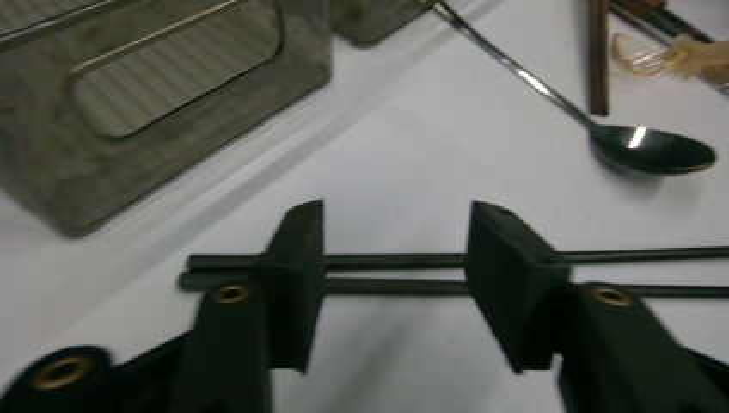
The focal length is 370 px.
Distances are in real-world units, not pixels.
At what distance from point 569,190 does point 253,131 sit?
0.158 metres

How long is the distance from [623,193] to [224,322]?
0.186 m

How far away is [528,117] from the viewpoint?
20.1cm

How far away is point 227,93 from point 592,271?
0.173 metres

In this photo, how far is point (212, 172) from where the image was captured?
6.94 inches

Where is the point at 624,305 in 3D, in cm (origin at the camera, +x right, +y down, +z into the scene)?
(4.5, 1.7, 6.4)

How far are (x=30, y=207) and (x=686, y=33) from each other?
367 millimetres

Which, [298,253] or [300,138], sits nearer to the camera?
[298,253]

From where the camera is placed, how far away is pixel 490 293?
8.6 centimetres

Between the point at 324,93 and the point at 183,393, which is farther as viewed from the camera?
the point at 324,93

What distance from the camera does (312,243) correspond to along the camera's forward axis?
0.275 ft

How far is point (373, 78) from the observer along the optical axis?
216 millimetres

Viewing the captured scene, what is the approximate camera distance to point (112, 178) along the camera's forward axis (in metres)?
0.149

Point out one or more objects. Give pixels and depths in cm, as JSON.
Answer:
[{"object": "black chopsticks", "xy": [404, 262], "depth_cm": 15.2}]

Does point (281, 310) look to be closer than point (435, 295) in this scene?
Yes

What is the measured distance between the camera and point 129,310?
0.140m

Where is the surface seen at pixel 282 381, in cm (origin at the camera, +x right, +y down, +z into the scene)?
(-2.8, 6.0, 12.8)

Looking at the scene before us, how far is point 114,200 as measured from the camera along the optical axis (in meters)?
0.156
